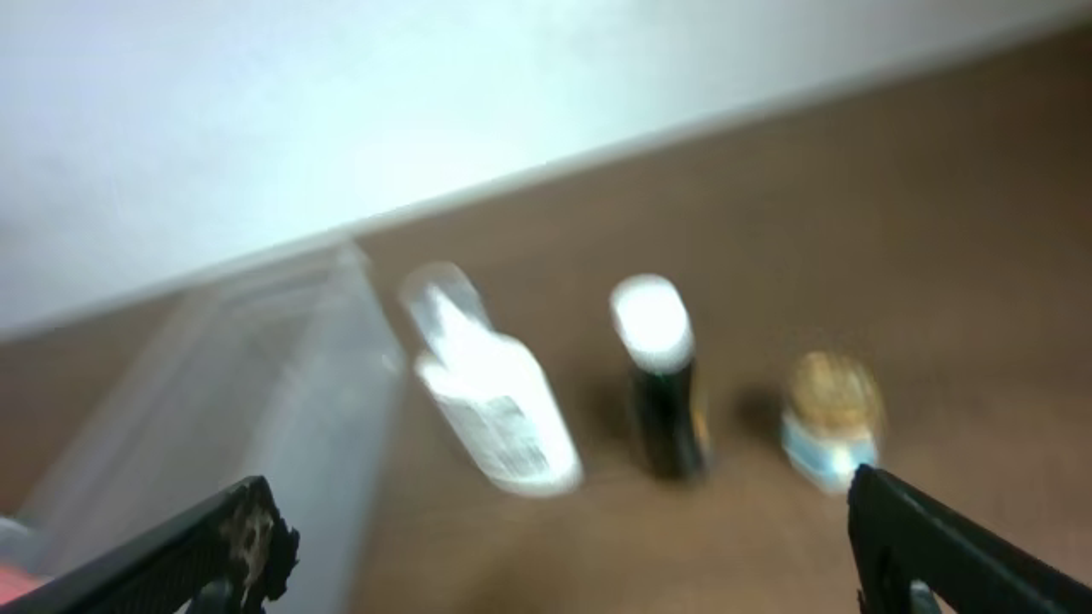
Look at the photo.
est. length of the small gold-lidded jar:
7.0 cm
the white cap seen at column 645, row 304 / the white bottle seen at column 480, row 372 distance:
8.6 cm
depth of the white cap seen at column 645, row 304:
26.0 cm
depth to the white bottle:
26.9 cm
